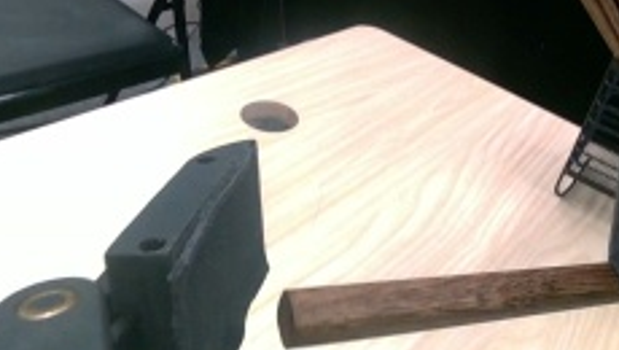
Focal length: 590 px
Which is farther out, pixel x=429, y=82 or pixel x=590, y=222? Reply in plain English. For pixel x=429, y=82 versus pixel x=590, y=222, the deeper object is pixel x=429, y=82.
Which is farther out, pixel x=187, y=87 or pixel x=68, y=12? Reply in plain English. For pixel x=187, y=87 versus pixel x=68, y=12, the deeper object is pixel x=68, y=12.
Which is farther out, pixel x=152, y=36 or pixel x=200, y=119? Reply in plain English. For pixel x=152, y=36 versus pixel x=200, y=119, the deeper object is pixel x=152, y=36.
